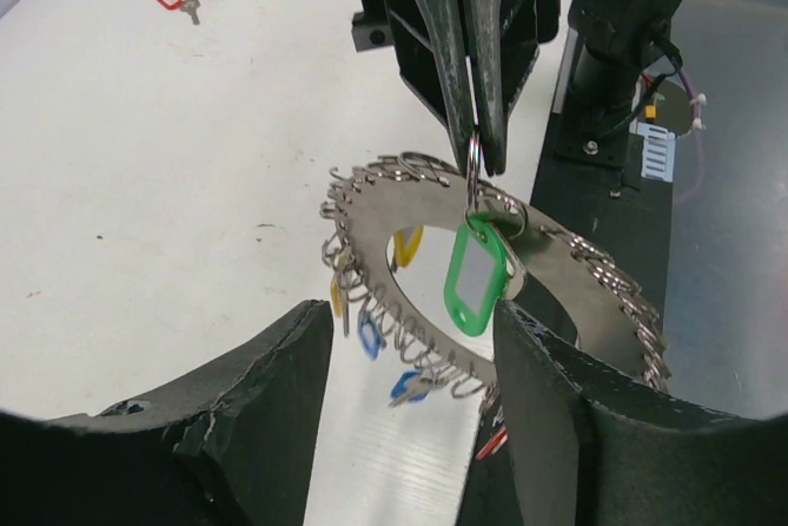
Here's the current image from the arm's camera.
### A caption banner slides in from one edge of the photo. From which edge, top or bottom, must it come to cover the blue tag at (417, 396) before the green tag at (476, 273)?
bottom

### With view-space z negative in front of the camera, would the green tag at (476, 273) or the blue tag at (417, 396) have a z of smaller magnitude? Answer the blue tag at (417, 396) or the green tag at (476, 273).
the green tag

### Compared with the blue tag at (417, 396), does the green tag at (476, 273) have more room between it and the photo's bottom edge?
yes

